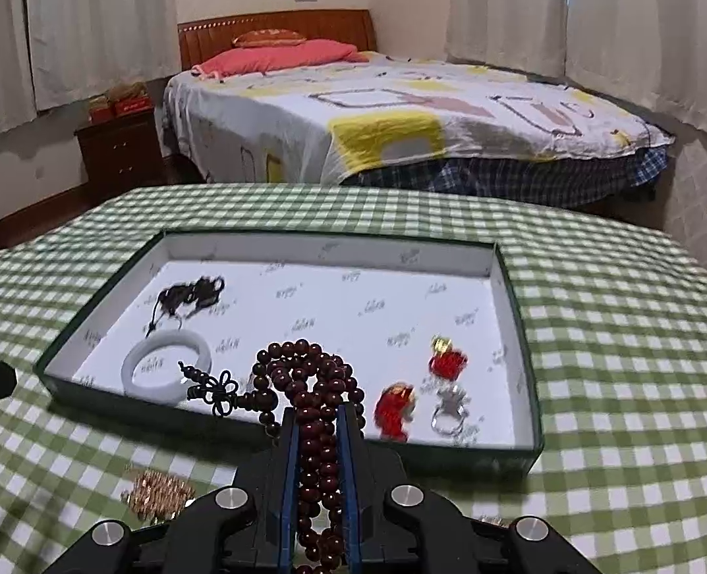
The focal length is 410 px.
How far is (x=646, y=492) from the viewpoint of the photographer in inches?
6.77

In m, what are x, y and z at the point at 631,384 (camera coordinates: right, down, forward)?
(0.211, 0.067, 0.244)

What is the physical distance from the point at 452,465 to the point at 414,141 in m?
0.583

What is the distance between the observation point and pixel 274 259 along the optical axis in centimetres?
37.8

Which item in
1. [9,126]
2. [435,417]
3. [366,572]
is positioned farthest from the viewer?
[9,126]

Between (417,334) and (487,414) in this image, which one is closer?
(487,414)

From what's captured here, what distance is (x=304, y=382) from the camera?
12.3 centimetres

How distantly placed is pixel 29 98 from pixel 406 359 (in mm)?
2505

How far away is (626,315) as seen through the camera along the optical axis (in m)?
0.311

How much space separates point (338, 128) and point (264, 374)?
54.2 cm

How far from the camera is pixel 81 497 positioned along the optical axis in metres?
0.175

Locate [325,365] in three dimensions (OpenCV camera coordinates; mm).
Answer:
(-9, 25, 130)

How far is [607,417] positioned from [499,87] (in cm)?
124.6

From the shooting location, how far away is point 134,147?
6.190 ft

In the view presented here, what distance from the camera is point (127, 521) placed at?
16.8 centimetres

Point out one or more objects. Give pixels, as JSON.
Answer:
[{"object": "bead necklace", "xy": [315, 399]}]

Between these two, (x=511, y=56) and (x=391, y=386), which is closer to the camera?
(x=391, y=386)

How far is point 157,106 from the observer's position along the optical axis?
6.806 ft
